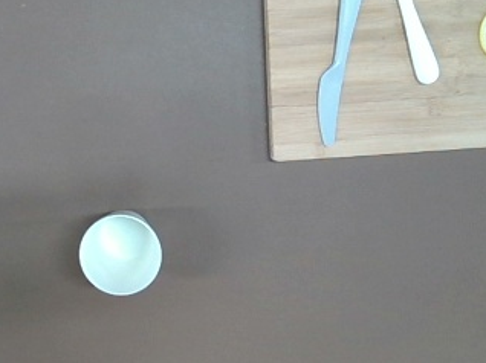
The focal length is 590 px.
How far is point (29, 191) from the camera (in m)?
0.619
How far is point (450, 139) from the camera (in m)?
0.609
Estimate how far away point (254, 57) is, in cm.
59.9
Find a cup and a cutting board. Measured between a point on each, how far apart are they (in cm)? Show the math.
Cup: at (119, 247), depth ≈ 60.6 cm
Cutting board: at (483, 102), depth ≈ 60.2 cm
Gap in the image plane ≈ 40.1 cm
Depth gap = 60.6 - 60.2 = 0.4 cm
Distance = √(gap in the image plane² + depth gap²) = √(40.1² + 0.4²) = 40.1 cm
